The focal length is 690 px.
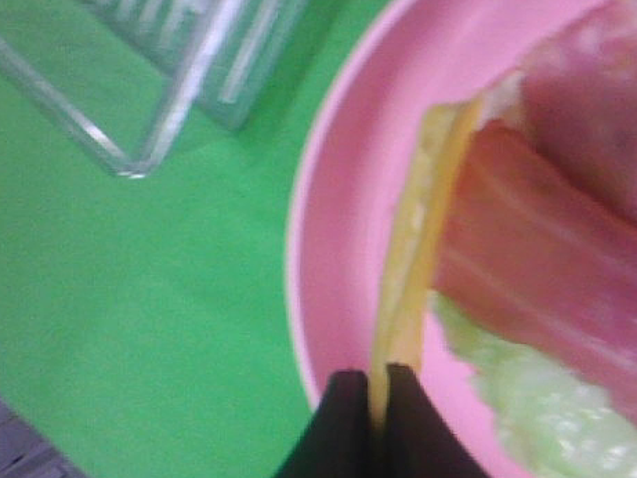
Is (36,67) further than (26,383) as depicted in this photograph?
No

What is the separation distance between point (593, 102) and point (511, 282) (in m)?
0.04

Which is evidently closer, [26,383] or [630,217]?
[630,217]

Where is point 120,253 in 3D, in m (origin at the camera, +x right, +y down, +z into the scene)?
(-0.082, 0.006, 0.294)

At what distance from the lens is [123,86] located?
0.826 ft

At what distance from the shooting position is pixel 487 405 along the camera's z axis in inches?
7.41

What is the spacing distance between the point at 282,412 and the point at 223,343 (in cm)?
3.6

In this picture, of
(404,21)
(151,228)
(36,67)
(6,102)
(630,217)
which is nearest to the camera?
(630,217)

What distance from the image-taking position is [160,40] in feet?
0.83

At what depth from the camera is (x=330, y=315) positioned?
21.4 cm

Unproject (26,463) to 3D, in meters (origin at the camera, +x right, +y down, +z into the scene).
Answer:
(-0.343, 0.265, 0.847)

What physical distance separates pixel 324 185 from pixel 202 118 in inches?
2.86

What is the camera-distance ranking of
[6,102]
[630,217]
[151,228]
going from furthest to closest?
[6,102], [151,228], [630,217]

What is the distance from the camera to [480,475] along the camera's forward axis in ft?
0.27

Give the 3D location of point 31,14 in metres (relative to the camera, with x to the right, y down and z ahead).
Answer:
(-0.105, -0.083, 0.264)

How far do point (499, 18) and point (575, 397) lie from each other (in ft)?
0.32

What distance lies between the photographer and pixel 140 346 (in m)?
0.30

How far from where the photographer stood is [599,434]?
17.0 centimetres

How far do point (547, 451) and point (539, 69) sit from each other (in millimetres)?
99

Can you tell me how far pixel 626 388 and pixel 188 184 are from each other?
17.0cm

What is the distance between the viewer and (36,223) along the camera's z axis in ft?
1.05

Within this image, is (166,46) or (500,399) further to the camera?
(166,46)

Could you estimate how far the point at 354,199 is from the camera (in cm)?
20.8
